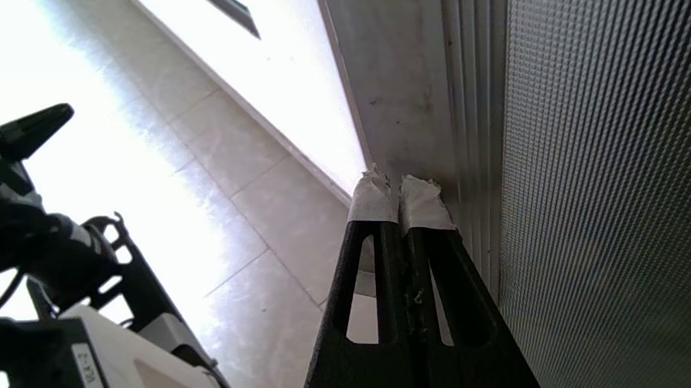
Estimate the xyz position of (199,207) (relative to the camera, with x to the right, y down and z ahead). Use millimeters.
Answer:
(-558, 52, 1916)

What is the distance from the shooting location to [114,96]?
2.411 m

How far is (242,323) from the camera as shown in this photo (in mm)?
1582

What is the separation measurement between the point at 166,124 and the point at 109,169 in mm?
309

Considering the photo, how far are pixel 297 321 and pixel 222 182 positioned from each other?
2.288 ft

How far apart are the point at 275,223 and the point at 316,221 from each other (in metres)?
0.155

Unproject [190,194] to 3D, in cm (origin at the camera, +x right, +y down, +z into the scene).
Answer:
(-60.4, 0.2, 196.3)

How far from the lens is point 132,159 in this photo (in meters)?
2.135

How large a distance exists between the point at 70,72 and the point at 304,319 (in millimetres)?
1946

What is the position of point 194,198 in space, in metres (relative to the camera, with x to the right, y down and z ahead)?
(-0.584, 0.017, 1.947)

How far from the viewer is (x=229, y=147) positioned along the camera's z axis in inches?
81.36

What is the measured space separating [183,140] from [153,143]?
5.44 inches

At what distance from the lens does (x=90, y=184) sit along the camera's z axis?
6.910 ft

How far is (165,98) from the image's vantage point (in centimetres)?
231.9

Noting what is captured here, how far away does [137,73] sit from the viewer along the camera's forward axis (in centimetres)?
247.5

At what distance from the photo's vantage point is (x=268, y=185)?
75.00 inches

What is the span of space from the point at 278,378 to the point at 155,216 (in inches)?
33.61

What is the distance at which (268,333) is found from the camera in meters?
1.539
